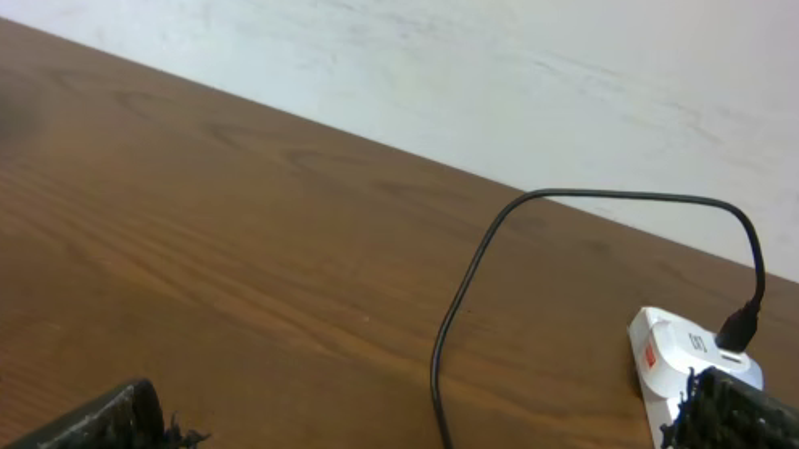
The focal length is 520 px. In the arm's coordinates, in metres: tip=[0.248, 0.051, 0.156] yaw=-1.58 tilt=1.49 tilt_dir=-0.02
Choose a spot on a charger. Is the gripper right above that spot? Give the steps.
Charger: pixel (738, 329)
Where the gripper would land: below the picture
Offset right in the picture ≈ 0.229 m
Offset up in the picture ≈ 0.195 m
Picture right, in the arm's axes = (cos(yaw), sin(yaw)) = (cos(-1.58), sin(-1.58)) = (-0.009, -1.000)
Picture up, in the arm's axes = (-sin(yaw), cos(yaw)) = (1.000, -0.009)
Move = offset right * picture right + offset up * picture up = 0.229 * (-0.009, -1.000) + 0.195 * (1.000, -0.009) = (0.193, -0.231) m
Target = tip + move = (0.248, 0.051) + (0.193, -0.231) = (0.441, -0.180) m
Distance to move = sqrt(0.193^2 + (-0.231)^2) = 0.301 m
Lined up (within 0.02 m)? 0.301 >= 0.02, so no
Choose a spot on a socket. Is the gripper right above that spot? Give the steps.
Socket: pixel (675, 354)
Where the gripper would land: below the picture
Offset right in the picture ≈ 0.189 m
Offset up in the picture ≈ 0.183 m
Picture right, in the arm's axes = (cos(yaw), sin(yaw)) = (cos(-1.58), sin(-1.58)) = (-0.009, -1.000)
Picture up, in the arm's axes = (-sin(yaw), cos(yaw)) = (1.000, -0.009)
Move = offset right * picture right + offset up * picture up = 0.189 * (-0.009, -1.000) + 0.183 * (1.000, -0.009) = (0.181, -0.191) m
Target = tip + move = (0.248, 0.051) + (0.181, -0.191) = (0.429, -0.140) m
Distance to move = sqrt(0.181^2 + (-0.191)^2) = 0.263 m
Lined up (within 0.02 m)? 0.263 >= 0.02, so no
